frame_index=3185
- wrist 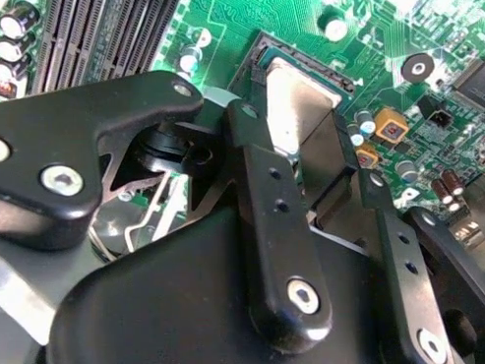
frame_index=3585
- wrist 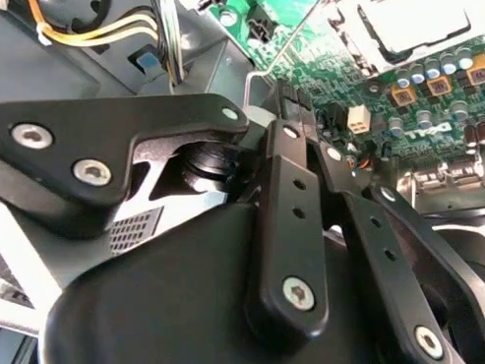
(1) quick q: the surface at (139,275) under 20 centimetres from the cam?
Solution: Yes.
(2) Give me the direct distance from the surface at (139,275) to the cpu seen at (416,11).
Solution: 16.2 centimetres.
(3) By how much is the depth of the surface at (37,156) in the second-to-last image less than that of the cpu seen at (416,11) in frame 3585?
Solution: 9.4 centimetres.
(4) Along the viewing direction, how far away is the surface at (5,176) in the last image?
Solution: 7.1 centimetres.
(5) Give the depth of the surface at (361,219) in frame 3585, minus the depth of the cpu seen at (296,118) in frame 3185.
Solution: -5.9 centimetres.
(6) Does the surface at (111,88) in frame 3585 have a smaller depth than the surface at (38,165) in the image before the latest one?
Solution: No.
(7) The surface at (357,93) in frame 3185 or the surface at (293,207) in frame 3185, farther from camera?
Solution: The surface at (357,93) in frame 3185.
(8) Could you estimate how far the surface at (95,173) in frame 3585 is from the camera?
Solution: 7.6 centimetres.
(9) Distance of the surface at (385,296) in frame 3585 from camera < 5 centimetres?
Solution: No.
